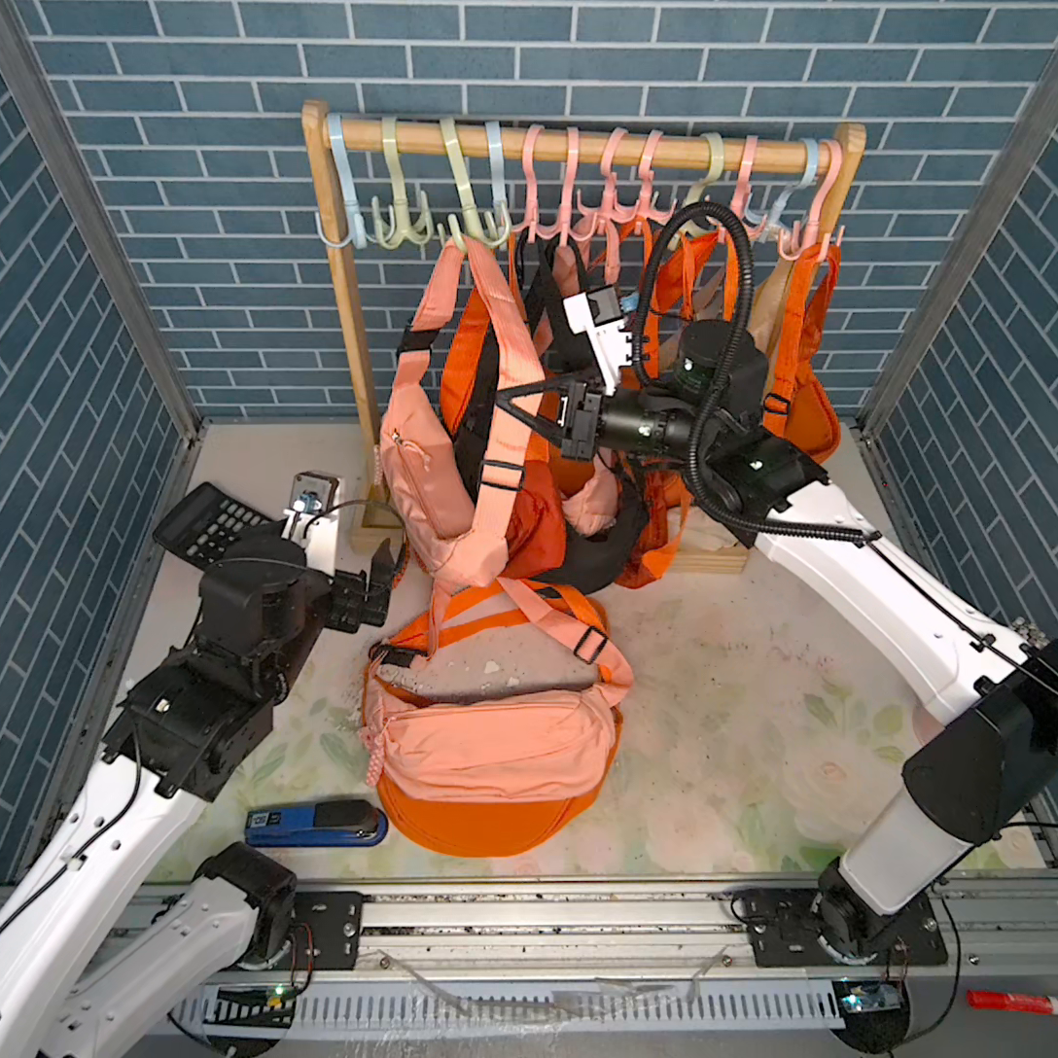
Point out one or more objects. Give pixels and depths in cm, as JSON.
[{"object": "blue black stapler", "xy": [264, 823], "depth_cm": 78.8}, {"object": "aluminium base rail", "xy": [888, 966], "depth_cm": 73.0}, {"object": "black desk calculator", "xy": [211, 526], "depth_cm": 106.2}]
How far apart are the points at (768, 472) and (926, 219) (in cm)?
67.3
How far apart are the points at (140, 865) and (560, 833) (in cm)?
49.4
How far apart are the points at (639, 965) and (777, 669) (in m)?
0.398
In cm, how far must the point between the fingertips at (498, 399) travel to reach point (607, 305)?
13.3
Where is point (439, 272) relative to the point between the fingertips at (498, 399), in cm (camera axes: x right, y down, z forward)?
-6.1, -13.7, 6.5
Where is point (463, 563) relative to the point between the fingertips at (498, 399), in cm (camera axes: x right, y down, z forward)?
-3.7, 16.2, 8.3
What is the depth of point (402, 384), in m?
0.862
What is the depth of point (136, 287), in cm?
104.6
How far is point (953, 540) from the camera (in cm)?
106.8
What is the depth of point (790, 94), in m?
0.860
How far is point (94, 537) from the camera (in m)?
0.987
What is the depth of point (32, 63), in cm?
81.6
